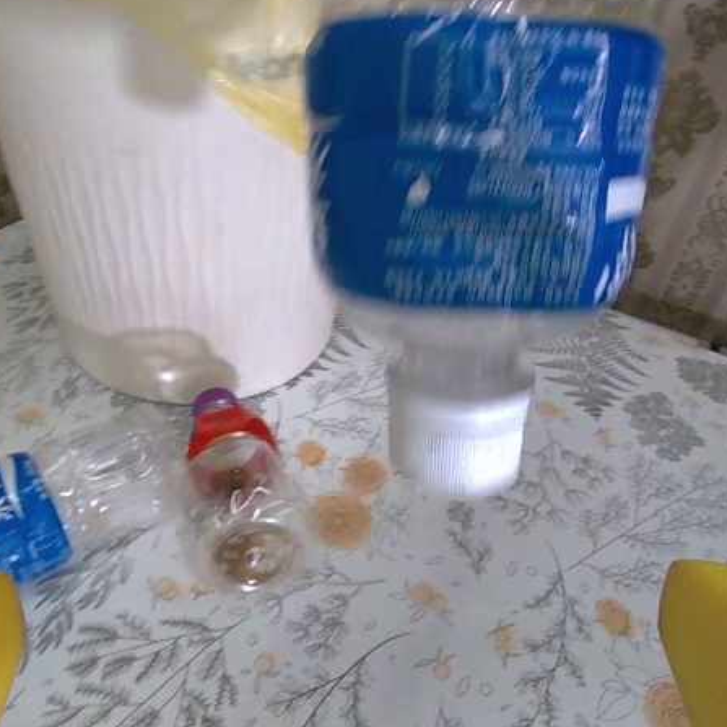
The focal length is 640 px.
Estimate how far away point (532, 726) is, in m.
0.300
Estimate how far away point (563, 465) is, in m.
0.432
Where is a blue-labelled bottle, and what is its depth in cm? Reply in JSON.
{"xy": [483, 109], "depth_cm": 9.6}
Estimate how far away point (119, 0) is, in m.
0.265
